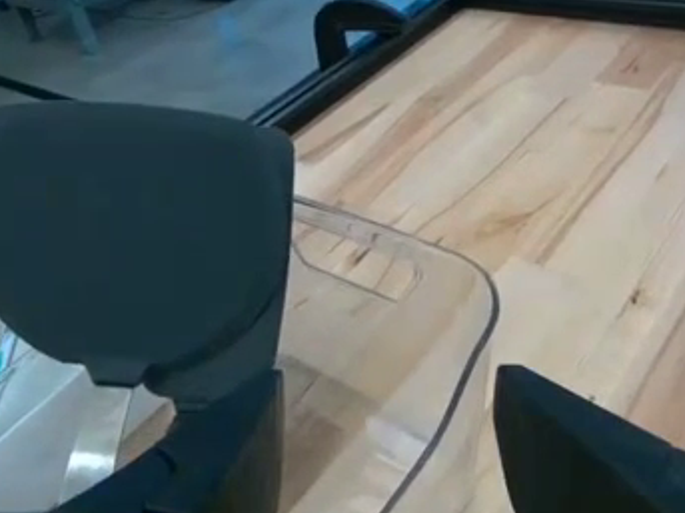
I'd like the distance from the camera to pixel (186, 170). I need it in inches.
About 10.0 inches.
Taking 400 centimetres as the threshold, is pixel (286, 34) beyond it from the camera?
nope
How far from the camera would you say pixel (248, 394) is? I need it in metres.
Approximately 0.092 metres.
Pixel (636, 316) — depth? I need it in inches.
The camera is 13.0 inches from pixel (636, 316).
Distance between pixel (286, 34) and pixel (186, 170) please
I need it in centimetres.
Roughly 289.4 centimetres.
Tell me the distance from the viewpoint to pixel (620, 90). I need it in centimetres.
The camera is 50.1 centimetres from pixel (620, 90).
